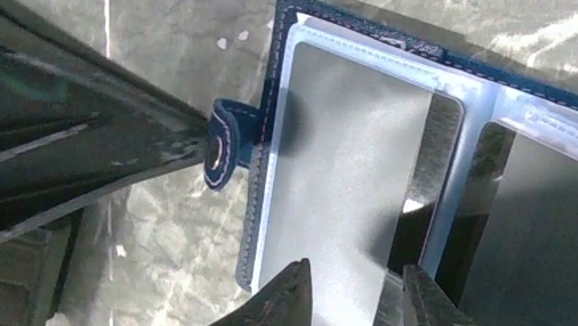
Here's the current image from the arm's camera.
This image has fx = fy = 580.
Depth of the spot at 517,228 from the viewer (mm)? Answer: Estimated at 124 millimeters.
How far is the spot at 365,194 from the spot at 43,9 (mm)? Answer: roughly 198 millimeters
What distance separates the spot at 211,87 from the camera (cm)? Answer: About 21.0 centimeters from the camera.
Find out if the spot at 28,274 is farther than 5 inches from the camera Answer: Yes
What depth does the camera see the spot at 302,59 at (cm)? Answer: 16.5 centimeters or so.
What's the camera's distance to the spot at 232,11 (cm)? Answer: Around 19.6 centimeters.
